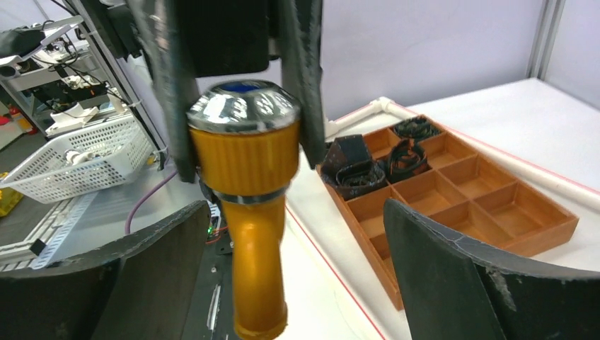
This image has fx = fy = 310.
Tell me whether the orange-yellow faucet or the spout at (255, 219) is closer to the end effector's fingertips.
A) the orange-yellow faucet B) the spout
B
